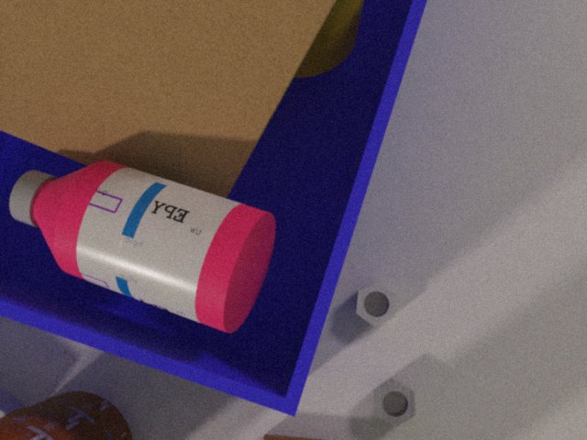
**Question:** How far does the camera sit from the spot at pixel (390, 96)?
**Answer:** 33.2 cm

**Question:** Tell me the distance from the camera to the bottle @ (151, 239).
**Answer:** 30.9 cm

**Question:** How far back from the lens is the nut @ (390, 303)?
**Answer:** 42.6 cm

